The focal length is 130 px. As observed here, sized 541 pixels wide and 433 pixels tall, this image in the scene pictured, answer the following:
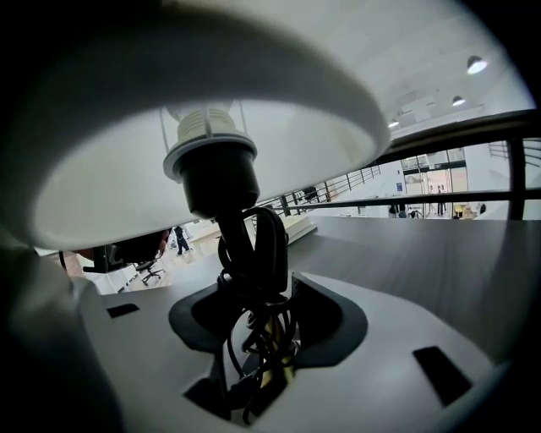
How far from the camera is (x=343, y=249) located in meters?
0.35

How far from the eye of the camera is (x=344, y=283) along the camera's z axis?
0.762 ft

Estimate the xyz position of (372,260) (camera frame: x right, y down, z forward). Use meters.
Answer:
(0.253, 0.115, 0.255)

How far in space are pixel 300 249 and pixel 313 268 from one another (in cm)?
12.7

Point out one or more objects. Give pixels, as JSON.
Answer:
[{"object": "stem", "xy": [226, 233]}]

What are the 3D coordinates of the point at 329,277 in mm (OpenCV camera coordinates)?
(140, 150, 268)

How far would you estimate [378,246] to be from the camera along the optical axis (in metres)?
0.29

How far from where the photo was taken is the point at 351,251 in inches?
12.94

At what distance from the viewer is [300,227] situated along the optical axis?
20.87 inches

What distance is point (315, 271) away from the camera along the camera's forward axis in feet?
1.01

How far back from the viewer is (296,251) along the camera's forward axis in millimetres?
448

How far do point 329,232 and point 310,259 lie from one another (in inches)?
7.54

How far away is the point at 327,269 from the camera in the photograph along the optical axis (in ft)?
0.98
